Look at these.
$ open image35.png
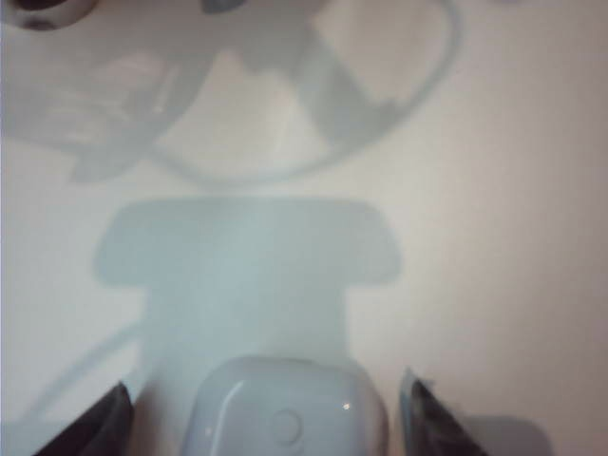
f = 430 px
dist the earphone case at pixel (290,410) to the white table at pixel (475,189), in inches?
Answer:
Roughly 3.1 in in a straight line.
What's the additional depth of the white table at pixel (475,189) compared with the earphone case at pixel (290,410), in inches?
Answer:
Depth difference is 1.5 in.
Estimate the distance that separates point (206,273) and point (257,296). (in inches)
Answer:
approx 0.6 in
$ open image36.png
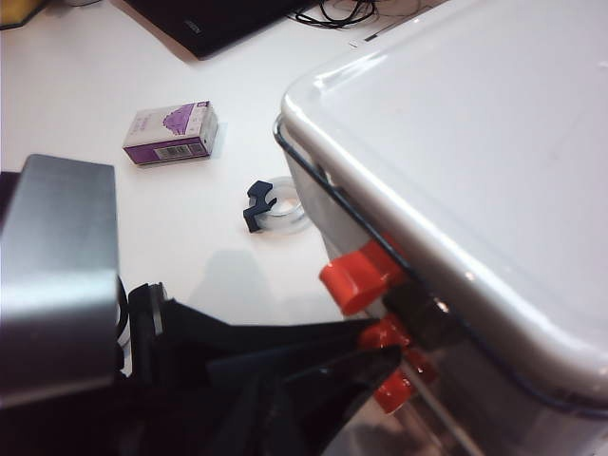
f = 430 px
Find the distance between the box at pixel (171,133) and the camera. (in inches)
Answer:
Around 15.2 in.
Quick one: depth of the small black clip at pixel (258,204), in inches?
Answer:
12.6 in from the camera.
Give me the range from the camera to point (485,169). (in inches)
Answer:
The depth is 4.5 in.
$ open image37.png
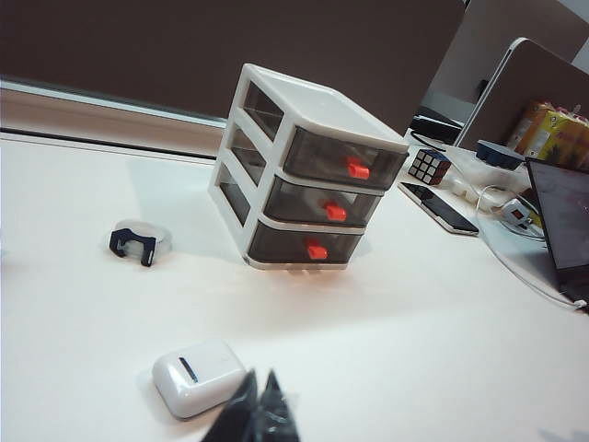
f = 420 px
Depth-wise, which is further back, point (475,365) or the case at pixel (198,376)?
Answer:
Point (475,365) sits farther back.
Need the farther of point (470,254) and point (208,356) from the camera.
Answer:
Point (470,254) is further.
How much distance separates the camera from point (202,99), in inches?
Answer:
Estimated at 26.6 in.
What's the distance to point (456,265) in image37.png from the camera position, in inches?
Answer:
Roughly 23.7 in.
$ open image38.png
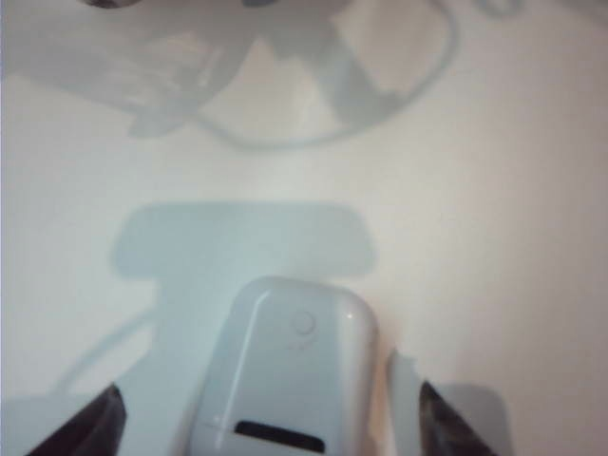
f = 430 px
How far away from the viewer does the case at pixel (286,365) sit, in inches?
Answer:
About 4.3 in from the camera.
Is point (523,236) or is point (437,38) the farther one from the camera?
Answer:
The more distant is point (437,38).
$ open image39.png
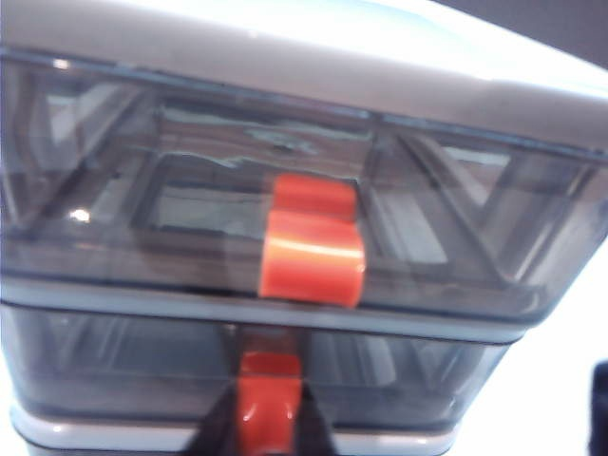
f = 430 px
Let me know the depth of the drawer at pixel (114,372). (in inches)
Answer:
Close to 3.8 in.
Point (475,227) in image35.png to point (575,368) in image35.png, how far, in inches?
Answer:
About 1.6 in apart.
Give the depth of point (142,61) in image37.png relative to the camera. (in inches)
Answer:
Maybe 23.6 in.
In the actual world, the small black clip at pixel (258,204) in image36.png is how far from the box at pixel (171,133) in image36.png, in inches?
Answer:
Around 4.9 in.
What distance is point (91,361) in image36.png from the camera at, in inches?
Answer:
Around 3.4 in.
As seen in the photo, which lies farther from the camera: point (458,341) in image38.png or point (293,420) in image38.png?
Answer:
Point (458,341) in image38.png lies farther out.
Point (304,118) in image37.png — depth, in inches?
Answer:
The camera is 14.1 in from point (304,118) in image37.png.
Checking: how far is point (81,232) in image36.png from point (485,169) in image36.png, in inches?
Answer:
They're about 3.8 in apart.
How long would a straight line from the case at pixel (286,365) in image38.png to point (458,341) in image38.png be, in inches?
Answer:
Estimated: 2.3 in.
